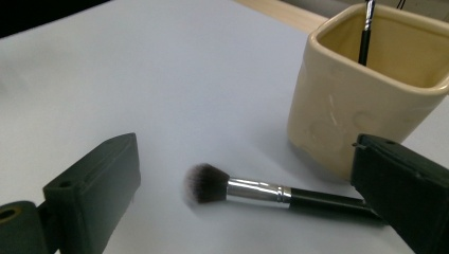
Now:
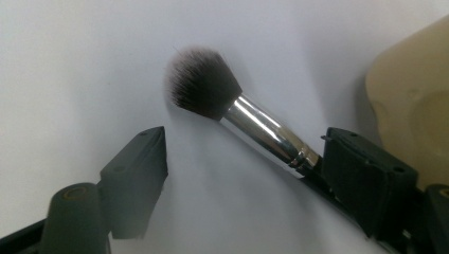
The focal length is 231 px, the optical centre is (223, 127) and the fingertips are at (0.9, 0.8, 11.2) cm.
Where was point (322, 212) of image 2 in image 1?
[317, 224]
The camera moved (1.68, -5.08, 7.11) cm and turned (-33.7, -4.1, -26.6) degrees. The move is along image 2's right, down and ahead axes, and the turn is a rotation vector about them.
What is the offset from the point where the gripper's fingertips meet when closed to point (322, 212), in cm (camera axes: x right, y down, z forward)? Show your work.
Match in image 1: (317, 224)
Lens distortion: small
With the camera's turn undone = (317, 224) rotated by (33.7, 4.1, 26.6) degrees = (306, 120)
Shift in y = 120 - 212 = -92 px
Pixels from centre = 120 - 127 = -7 px
Depth = (focal length * move down - pixels from centre * move ahead) / shift = (231 * (-5.08) - (-7) * 7.11) / (-92) = (-1173.48 - (-49.77)) / (-92) = -1123.71 / (-92) = 12.2 cm
Right of the camera = (x - centre x) * depth / focal length = (322 - 223) * 12.2 / 231 = 5.2 cm
Down from the camera = (y - centre y) * depth / focal length = (212 - 127) * 12.2 / 231 = 4.5 cm
From the fingertips = (right, down, depth) - fingertips = (5.2, 4.5, 12.2) - (0.9, 0.8, 11.2) = (4.3, 3.7, 1.0) cm
Between the fingers? no
